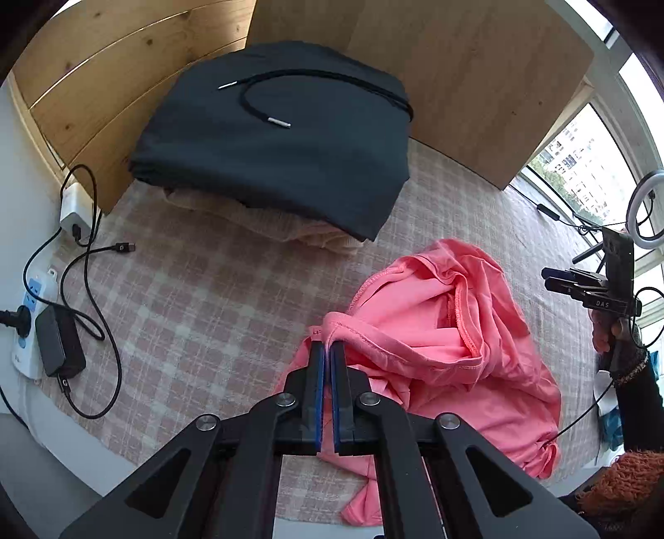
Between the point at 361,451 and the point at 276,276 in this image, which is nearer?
the point at 361,451

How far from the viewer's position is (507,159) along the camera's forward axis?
36.8 centimetres

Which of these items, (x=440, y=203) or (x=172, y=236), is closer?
(x=172, y=236)

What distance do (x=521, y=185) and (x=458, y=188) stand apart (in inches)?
10.99

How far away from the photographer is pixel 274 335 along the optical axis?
19.8 cm

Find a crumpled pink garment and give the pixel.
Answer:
(436, 332)

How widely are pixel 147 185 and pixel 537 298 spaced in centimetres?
56.2

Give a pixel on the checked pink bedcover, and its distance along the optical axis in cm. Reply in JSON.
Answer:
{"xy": [199, 299], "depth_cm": 19.1}

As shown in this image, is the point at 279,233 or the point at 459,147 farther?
the point at 459,147

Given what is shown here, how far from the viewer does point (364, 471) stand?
17.2 centimetres

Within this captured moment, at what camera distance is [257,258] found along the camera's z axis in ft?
0.707

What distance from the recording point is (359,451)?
0.061 metres

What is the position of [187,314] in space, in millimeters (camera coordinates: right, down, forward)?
(-115, 28, 184)

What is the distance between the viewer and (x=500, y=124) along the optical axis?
1.026 feet

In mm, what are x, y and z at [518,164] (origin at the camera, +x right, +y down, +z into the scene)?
(384, -235, 370)

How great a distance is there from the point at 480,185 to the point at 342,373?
0.426m

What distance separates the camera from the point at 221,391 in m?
0.172

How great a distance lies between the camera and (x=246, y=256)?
0.214m

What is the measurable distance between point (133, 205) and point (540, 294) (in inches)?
22.82

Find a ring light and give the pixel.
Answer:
[648,207]
